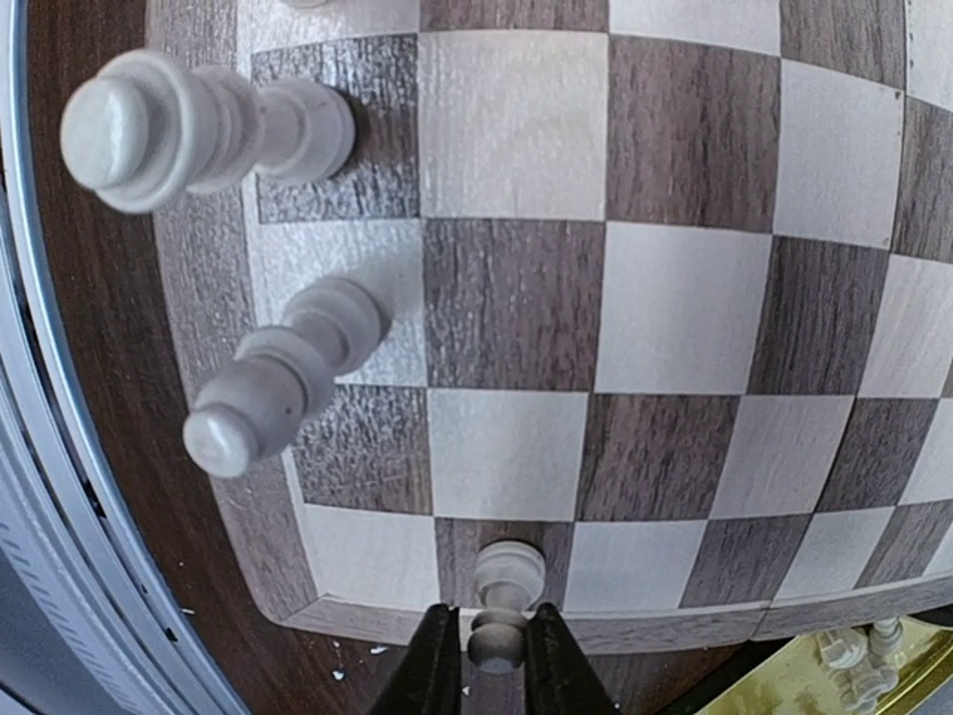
Question: Compute the left/right, up/down and forward/back components of the move to the pawn located at (249, 410), in the hand frame. (in inches) Reply in plain English.
Answer: 1.1 in to the left, 2.4 in up and 0.7 in back in the hand's frame.

